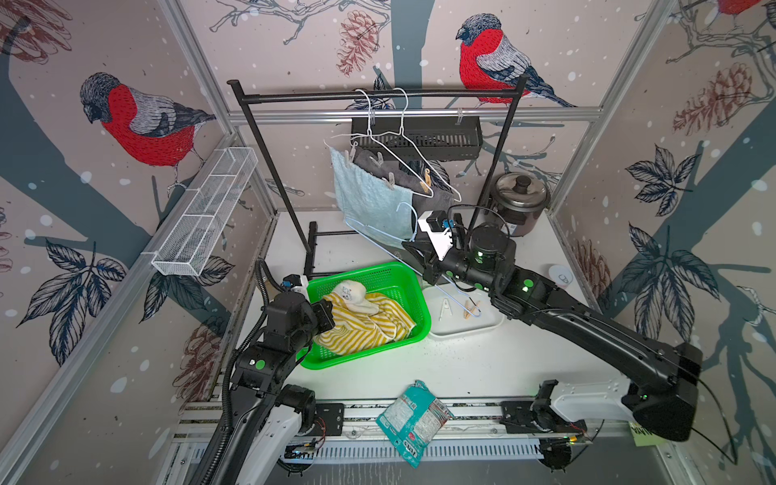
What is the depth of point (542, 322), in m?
0.480
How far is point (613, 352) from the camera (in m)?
0.431
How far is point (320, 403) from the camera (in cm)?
77.0
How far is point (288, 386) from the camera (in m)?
0.683
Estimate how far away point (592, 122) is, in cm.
96.8
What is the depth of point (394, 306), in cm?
91.8
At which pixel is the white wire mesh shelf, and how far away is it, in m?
(197, 230), 0.755 m
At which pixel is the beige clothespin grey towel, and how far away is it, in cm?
(378, 163), 81.8 cm
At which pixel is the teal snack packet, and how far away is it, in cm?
(416, 419), 71.6 cm
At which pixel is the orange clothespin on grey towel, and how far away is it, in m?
(427, 175), 0.744 m
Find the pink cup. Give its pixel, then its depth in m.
(562, 276), 0.957 m
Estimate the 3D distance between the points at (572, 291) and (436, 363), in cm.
51.8
